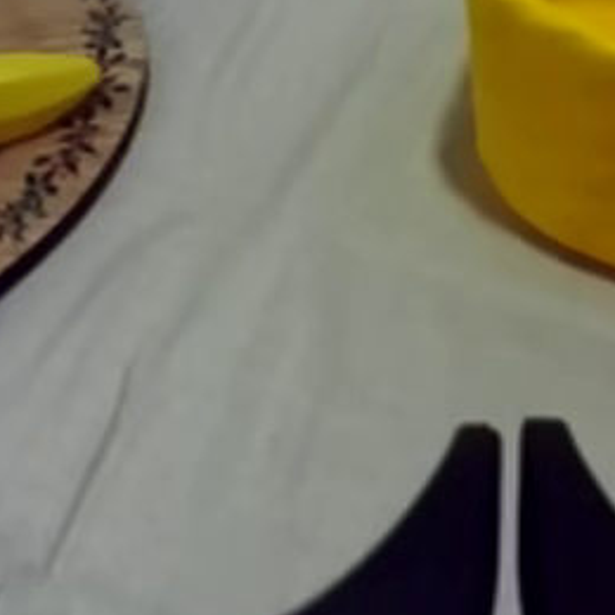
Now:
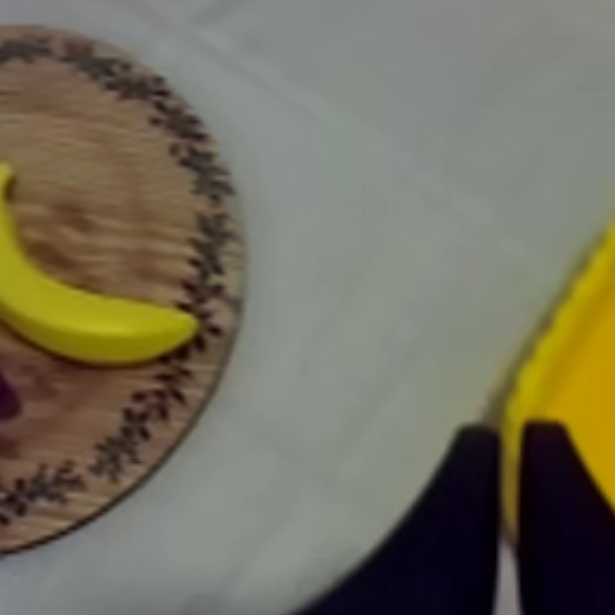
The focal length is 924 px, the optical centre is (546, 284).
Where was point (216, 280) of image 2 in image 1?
[115, 52]
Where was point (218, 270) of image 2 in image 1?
[117, 44]
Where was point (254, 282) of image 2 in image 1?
[157, 61]
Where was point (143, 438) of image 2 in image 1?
[49, 194]
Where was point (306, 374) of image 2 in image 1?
[231, 119]
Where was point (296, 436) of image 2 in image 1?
[232, 171]
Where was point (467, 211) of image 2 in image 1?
out of view
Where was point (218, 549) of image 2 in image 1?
[157, 296]
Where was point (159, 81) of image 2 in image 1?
out of view
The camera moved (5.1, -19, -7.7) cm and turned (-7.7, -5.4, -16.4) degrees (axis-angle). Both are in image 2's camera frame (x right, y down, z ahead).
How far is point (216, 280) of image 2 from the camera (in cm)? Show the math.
In image 1: (115, 52)
Lens distortion: too large to triangulate
Estimated depth ≈ 43.0 cm
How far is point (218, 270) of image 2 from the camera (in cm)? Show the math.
In image 1: (117, 44)
Lens distortion: too large to triangulate
Estimated depth ≈ 43.3 cm
